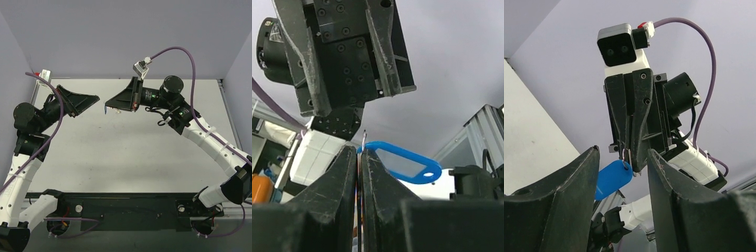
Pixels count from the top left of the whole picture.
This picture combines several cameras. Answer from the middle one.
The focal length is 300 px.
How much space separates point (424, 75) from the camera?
2.336ft

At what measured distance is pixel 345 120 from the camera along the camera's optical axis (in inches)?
14.26

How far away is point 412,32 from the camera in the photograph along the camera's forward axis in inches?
25.13

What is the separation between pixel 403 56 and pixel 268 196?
8.207ft

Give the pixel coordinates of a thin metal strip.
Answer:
(364,139)

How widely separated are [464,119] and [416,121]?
0.129 m

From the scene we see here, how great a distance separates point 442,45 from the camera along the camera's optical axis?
0.658 meters

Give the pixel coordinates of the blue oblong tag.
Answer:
(402, 163)

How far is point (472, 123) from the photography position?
2.638ft

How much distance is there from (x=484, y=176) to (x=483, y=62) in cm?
28.3

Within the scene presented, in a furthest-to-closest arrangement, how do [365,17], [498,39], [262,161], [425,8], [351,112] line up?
[262,161], [498,39], [425,8], [351,112], [365,17]

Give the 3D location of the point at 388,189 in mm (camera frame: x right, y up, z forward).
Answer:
(3, -19, 91)

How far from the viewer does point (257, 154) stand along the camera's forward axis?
2.977 metres

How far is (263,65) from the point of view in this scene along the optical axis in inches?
12.14

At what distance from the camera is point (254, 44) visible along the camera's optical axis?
65.1 cm

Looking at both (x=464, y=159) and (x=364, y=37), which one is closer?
(x=364, y=37)

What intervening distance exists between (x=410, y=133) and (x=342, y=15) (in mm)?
649

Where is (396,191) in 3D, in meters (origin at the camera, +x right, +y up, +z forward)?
(0.006, -0.020, 0.091)

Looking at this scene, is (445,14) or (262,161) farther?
(262,161)
